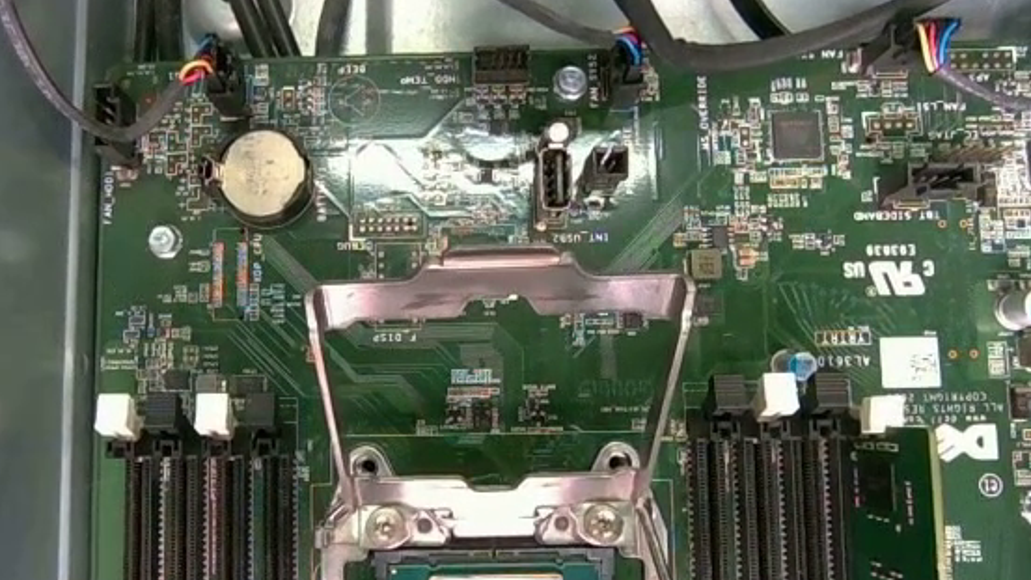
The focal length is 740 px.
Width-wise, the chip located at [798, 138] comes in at 0.4 inches.
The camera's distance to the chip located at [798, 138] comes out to 6.6 inches.
